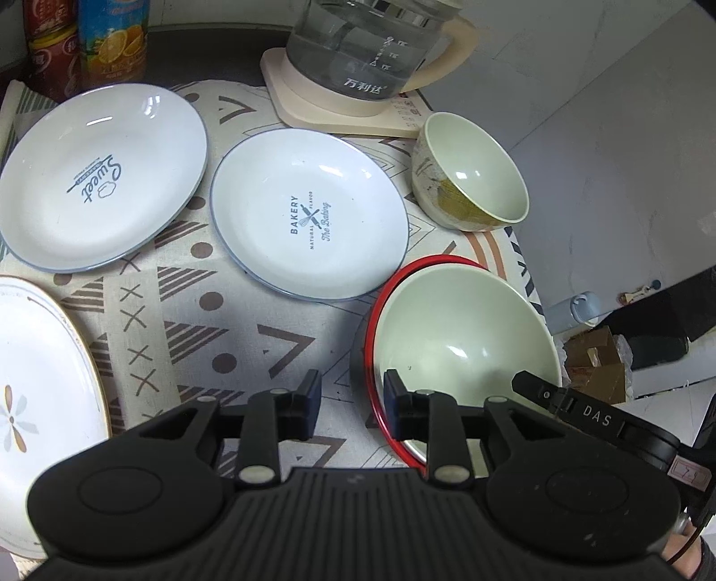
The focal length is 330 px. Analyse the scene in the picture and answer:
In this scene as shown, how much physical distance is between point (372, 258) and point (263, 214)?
0.340 ft

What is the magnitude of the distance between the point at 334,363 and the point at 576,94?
967 mm

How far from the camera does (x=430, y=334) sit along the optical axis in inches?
9.58

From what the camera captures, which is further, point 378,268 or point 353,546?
point 378,268

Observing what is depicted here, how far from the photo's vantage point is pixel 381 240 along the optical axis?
0.988 feet

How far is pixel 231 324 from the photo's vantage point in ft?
0.763

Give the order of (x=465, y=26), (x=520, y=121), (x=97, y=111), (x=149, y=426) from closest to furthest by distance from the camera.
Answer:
(x=149, y=426) → (x=97, y=111) → (x=465, y=26) → (x=520, y=121)

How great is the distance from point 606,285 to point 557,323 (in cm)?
24.1

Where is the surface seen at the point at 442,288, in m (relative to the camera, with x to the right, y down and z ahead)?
(0.060, -0.006, 0.226)

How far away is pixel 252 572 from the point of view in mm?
35

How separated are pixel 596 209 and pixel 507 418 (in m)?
0.932

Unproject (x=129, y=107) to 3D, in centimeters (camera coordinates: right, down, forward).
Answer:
(-21.3, -18.1, 22.2)

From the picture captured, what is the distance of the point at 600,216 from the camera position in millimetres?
712

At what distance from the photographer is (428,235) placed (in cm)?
34.5

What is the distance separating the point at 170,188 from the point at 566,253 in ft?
3.225

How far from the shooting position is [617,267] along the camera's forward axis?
69.8cm

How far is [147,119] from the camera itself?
0.234m

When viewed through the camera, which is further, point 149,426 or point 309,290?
point 309,290

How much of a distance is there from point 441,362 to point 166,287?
21.5 centimetres

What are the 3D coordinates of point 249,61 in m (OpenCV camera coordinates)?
(-0.131, -0.295, 0.324)

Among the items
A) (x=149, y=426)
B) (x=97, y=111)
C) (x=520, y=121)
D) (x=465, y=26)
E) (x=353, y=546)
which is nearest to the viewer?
(x=353, y=546)

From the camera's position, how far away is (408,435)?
0.353ft

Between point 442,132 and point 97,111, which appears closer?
point 97,111
